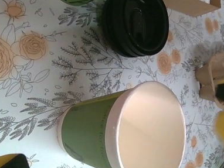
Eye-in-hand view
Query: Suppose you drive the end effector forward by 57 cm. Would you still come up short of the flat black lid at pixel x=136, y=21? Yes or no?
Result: No
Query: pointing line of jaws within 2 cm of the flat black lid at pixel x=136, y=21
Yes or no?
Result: Yes
